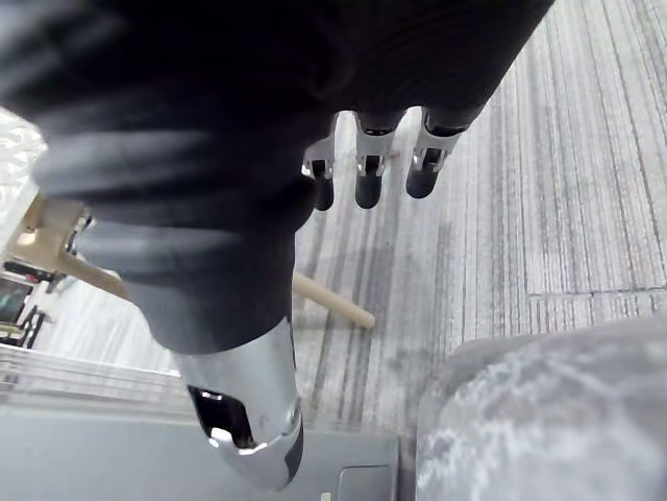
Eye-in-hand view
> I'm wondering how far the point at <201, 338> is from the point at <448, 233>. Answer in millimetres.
approx. 451 mm
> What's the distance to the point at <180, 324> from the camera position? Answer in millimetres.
approx. 54 mm
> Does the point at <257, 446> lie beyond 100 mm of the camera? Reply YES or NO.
NO
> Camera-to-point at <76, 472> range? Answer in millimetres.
approx. 160 mm
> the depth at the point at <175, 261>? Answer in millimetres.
approx. 48 mm
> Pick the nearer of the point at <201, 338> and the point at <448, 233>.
the point at <201, 338>
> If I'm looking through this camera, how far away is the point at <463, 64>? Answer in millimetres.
approx. 62 mm
